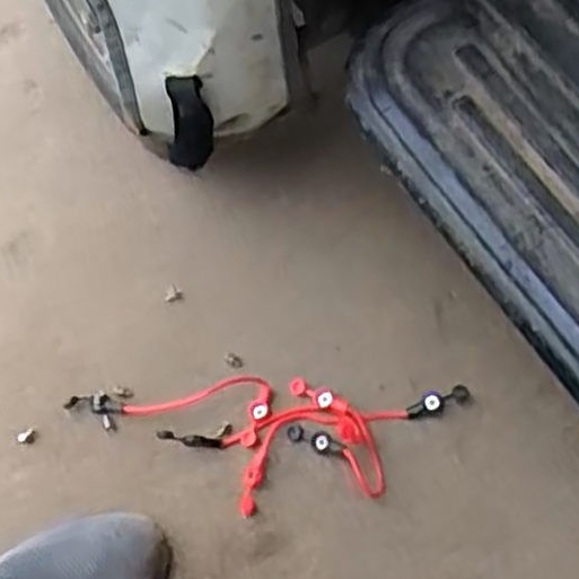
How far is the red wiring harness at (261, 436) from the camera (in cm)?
68.6
